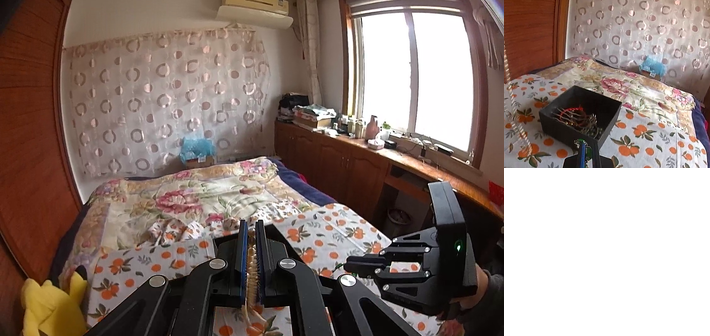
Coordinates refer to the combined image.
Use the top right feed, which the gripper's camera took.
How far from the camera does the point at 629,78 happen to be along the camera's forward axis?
132.2cm

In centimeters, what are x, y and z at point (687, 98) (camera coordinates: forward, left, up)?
(118.3, -80.9, -10.3)

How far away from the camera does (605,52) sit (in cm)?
217.0

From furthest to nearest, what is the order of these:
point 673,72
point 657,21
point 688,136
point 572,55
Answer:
point 572,55 → point 673,72 → point 657,21 → point 688,136

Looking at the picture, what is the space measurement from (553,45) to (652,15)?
1.409 m

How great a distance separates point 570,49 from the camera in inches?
91.99

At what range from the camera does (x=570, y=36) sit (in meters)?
2.241

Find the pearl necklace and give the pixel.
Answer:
(505,57)

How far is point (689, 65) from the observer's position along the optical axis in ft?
5.700

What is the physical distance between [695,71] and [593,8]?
179.6cm

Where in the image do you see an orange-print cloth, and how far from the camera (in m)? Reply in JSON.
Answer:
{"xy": [644, 152], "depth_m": 0.254}

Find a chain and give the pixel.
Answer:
(588,152)

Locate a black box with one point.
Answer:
(612, 118)

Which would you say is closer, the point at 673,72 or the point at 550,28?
the point at 550,28

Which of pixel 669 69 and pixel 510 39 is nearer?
pixel 510 39

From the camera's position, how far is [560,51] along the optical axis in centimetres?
224.4

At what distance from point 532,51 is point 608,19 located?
1.325 metres

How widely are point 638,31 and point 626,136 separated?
1.887 m

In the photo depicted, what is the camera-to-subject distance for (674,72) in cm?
187.1

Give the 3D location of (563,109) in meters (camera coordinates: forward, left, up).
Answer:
(0.291, 0.098, -0.056)

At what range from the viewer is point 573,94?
32.8 centimetres
